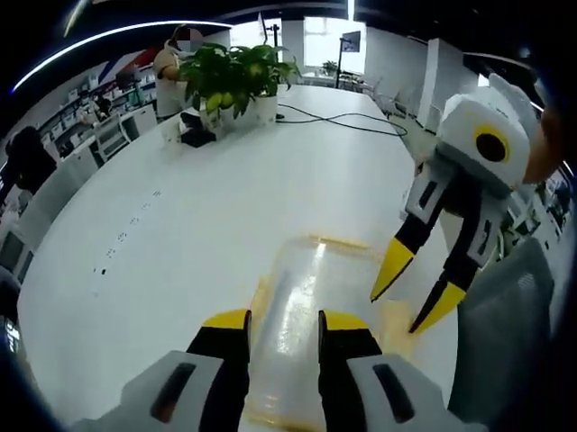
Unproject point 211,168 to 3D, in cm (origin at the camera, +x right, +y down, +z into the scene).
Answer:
(-17.1, -12.7, 40.6)

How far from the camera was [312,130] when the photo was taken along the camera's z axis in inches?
21.73

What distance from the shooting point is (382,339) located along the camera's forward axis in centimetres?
17.3

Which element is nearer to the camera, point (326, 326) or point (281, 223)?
point (326, 326)

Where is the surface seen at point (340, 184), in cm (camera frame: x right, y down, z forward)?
(10.9, -7.8, 36.2)

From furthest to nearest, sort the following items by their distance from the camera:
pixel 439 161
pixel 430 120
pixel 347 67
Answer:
pixel 347 67 → pixel 430 120 → pixel 439 161

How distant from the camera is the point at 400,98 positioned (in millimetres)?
2096

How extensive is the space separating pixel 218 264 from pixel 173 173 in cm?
30.5

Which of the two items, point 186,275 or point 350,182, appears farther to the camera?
point 350,182

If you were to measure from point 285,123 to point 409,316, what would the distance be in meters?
0.64

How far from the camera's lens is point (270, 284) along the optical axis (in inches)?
8.96

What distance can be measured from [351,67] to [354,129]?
4595 millimetres

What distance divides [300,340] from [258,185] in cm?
27.6

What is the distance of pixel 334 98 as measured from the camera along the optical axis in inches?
38.52

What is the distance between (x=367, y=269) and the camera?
23.8 cm

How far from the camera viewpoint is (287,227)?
28.9 cm

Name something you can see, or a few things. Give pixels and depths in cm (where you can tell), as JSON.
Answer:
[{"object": "potted plant", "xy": [239, 76], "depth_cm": 41.3}, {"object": "grey chair", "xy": [505, 360]}, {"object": "person", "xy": [169, 72]}, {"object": "black cable", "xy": [347, 116]}, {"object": "white table", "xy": [180, 225], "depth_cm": 29.2}, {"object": "clear plastic food container", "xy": [302, 297]}]

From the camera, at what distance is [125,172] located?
443 millimetres
